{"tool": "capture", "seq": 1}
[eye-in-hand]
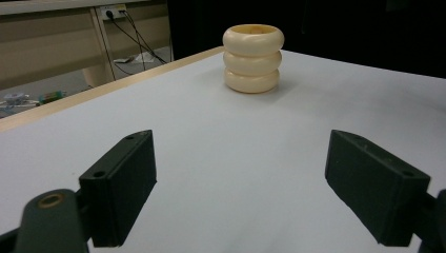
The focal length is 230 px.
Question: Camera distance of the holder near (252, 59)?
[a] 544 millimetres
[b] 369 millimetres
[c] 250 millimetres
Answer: b

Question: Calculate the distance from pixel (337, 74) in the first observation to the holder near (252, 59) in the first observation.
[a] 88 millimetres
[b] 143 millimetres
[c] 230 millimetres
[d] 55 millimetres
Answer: c

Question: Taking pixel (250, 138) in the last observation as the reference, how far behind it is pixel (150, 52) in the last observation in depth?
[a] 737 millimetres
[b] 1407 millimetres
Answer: b

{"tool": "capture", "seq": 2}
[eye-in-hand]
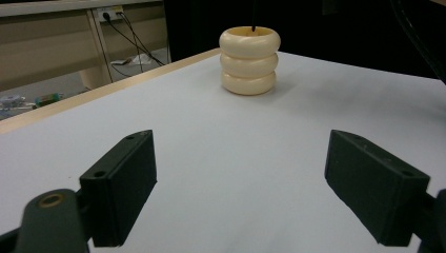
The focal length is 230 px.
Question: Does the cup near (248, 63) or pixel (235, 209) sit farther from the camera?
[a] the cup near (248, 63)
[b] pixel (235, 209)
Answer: a

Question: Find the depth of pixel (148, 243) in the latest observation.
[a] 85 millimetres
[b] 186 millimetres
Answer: b

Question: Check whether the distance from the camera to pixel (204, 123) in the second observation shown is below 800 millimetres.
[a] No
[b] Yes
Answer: b

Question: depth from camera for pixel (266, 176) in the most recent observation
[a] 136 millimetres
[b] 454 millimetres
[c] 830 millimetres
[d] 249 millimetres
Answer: d

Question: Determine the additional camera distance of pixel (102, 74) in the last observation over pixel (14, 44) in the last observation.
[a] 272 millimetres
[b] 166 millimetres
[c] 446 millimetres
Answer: c

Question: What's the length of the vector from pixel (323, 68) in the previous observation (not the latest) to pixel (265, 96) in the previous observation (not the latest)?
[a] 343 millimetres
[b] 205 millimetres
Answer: b

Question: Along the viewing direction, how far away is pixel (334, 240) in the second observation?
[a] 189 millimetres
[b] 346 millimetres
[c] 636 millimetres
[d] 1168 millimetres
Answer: a

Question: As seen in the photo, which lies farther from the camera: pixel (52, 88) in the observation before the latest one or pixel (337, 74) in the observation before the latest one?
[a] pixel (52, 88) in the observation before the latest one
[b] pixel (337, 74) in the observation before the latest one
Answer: a

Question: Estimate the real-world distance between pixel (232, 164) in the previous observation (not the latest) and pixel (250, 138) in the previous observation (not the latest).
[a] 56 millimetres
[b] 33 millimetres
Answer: a

